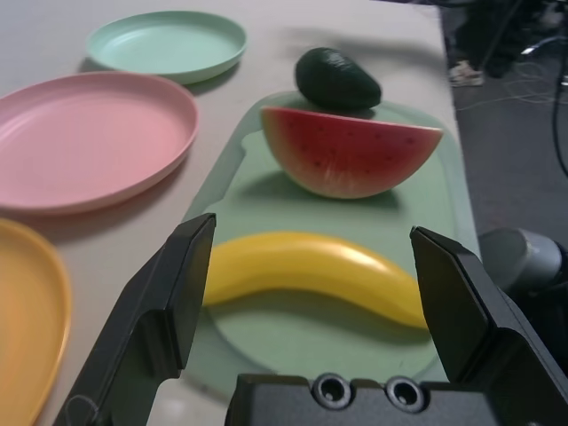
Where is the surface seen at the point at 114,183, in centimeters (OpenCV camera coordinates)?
(-13.9, -2.6, 28.5)

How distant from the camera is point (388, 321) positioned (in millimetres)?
205

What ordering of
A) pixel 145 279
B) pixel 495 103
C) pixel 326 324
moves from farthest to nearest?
1. pixel 495 103
2. pixel 326 324
3. pixel 145 279

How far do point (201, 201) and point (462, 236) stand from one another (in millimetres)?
197

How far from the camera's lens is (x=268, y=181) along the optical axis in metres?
0.29

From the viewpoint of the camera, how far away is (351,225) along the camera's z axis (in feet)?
0.85

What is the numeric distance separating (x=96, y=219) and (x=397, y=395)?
0.849 feet

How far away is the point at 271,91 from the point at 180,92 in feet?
0.35

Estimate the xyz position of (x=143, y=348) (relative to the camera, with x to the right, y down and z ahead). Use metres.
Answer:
(-0.032, 0.030, 0.078)

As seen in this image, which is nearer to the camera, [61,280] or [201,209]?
[61,280]

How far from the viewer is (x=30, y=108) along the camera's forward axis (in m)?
0.33

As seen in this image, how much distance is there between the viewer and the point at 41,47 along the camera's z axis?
46.2cm

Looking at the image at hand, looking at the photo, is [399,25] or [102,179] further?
[399,25]

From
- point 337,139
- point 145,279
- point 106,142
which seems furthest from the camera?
point 106,142

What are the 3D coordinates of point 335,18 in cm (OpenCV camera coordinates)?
(8.5, -32.4, 57.2)

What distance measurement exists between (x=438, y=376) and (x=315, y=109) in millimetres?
279

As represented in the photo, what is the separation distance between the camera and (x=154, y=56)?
442 millimetres

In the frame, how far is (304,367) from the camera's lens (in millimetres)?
190

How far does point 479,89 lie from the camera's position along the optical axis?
2005 mm

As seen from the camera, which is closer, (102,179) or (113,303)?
(113,303)

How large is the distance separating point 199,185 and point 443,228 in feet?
0.63

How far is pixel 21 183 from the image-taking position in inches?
10.96

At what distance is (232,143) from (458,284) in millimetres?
269
